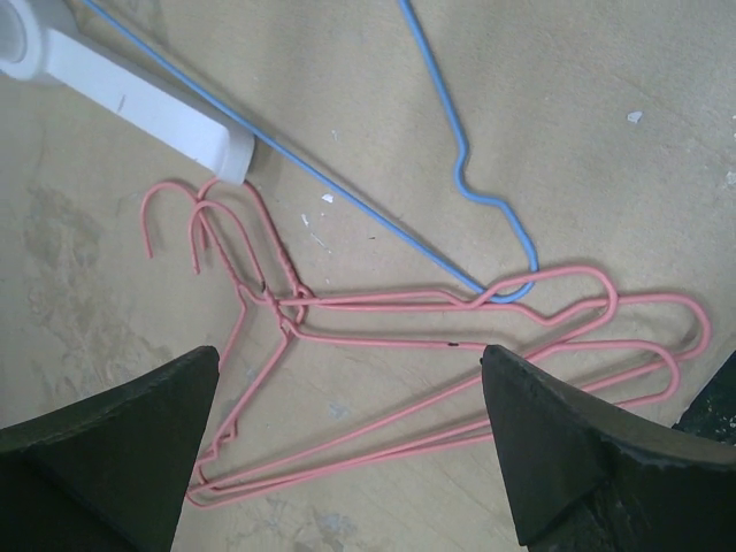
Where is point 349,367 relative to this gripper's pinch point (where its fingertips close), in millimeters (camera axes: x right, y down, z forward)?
(-9, 35, 159)

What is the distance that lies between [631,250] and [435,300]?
10.8cm

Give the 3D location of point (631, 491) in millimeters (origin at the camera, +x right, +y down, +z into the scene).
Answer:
(38, 31, 65)

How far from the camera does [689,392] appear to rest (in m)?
0.24

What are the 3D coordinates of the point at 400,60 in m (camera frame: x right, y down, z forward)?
(0.014, -0.115, 0.234)

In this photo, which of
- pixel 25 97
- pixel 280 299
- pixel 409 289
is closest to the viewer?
pixel 409 289

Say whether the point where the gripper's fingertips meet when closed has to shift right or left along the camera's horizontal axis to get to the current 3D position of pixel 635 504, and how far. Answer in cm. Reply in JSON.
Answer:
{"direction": "right", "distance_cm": 4.6}

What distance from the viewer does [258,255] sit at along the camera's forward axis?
30.5 cm

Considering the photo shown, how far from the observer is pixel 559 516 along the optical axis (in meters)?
0.09

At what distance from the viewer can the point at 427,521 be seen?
1.074 feet

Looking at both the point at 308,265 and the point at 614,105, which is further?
the point at 308,265

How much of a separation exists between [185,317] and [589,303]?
282mm

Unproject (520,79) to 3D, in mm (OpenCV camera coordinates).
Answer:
(72, -98, 218)

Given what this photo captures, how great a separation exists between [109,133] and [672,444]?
36.3 centimetres

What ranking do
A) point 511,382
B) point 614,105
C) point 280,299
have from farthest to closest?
1. point 280,299
2. point 614,105
3. point 511,382

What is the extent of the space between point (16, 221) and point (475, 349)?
0.39 m

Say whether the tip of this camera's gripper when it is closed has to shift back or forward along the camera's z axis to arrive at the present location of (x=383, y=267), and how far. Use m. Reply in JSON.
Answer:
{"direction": "forward", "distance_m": 0.126}

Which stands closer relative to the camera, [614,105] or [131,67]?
[614,105]

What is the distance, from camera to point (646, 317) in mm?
232

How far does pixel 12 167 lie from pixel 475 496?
1.440 ft

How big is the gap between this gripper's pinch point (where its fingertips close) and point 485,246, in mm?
131

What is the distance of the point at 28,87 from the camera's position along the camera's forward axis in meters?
0.33

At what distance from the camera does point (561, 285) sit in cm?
24.2

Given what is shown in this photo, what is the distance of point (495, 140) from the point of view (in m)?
0.23

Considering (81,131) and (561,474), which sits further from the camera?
(81,131)

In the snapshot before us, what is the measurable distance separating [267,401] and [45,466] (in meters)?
0.28

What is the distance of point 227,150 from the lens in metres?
0.25
